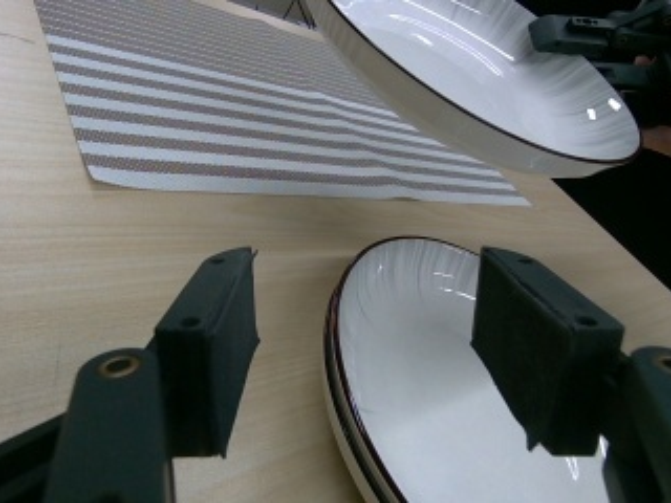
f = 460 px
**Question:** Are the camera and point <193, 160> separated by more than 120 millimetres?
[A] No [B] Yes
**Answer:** B

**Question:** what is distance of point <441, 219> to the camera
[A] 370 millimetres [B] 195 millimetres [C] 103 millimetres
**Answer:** A

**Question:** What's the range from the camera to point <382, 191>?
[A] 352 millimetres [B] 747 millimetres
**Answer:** A

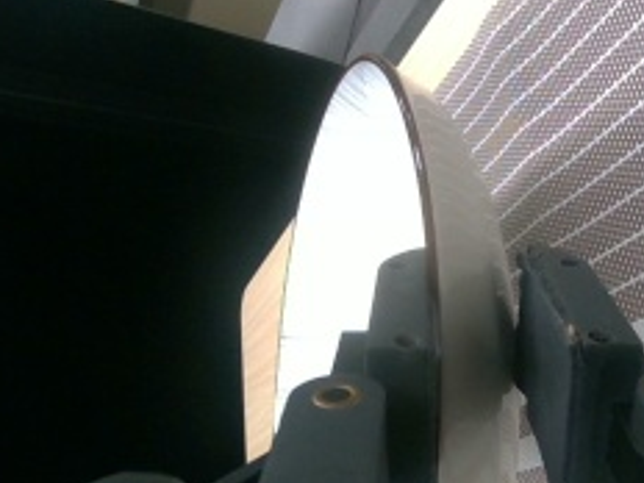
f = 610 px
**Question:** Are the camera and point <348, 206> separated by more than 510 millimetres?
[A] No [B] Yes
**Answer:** A

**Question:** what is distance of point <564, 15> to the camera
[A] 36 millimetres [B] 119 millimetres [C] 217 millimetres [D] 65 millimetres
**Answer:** C

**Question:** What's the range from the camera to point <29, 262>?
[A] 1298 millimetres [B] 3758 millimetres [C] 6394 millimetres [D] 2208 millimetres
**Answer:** A

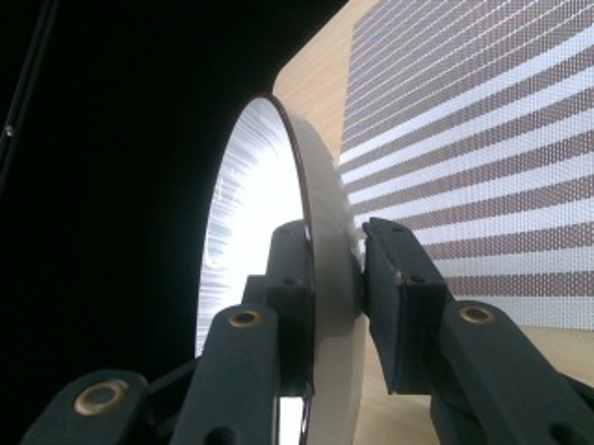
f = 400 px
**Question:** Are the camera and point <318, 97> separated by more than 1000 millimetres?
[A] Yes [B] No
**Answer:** B

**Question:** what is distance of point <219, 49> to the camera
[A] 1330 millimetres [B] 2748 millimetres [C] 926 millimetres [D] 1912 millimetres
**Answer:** A

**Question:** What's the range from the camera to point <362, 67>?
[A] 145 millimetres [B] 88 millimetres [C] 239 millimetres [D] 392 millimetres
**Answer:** D

